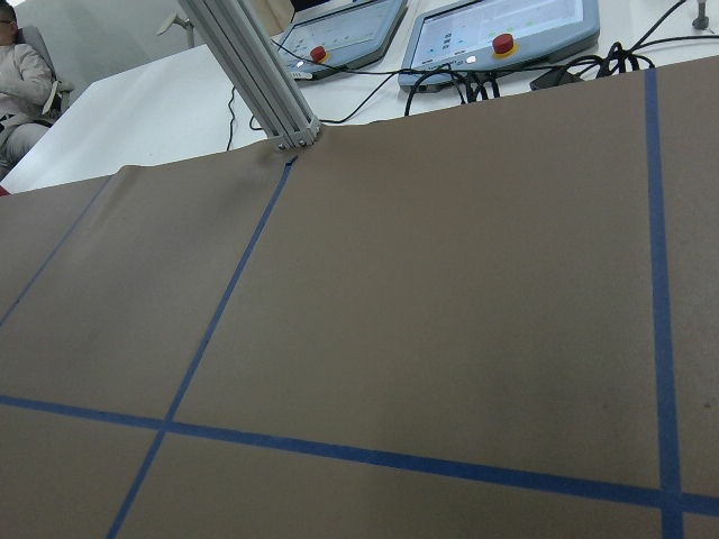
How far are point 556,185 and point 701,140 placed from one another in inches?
4.52

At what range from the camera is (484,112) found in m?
0.56

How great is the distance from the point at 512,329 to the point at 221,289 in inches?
12.42

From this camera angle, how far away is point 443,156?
543mm

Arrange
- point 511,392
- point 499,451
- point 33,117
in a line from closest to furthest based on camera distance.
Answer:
point 499,451 < point 511,392 < point 33,117

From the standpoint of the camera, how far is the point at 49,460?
502mm

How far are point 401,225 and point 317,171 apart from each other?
167 millimetres

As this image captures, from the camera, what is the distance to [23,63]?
2.50 metres

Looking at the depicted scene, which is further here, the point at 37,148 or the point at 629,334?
the point at 37,148

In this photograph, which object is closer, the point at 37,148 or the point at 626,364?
the point at 626,364

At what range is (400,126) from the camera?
60.9 centimetres

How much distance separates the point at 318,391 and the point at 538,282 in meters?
0.19

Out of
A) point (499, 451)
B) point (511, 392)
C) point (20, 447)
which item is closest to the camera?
point (499, 451)

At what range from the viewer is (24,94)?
7.963 ft

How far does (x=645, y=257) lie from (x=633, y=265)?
10 millimetres

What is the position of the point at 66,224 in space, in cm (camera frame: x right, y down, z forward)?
(-47.0, -7.0, 83.0)

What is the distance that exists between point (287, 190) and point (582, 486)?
44.9 cm

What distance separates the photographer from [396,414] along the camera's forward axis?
0.38 metres

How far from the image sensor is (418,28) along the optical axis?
2.995 feet

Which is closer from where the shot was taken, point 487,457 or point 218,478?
point 487,457

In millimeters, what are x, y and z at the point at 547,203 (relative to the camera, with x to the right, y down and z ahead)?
(160, -55, 445)

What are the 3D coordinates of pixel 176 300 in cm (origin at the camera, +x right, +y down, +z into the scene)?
(-20.5, 3.6, 58.0)

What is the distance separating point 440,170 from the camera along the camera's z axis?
531mm
